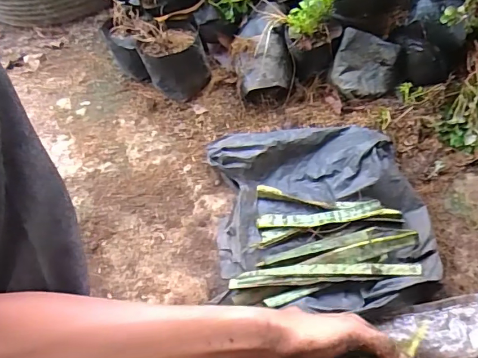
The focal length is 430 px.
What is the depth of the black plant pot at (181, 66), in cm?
75.4
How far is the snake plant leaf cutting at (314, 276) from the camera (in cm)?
54.6
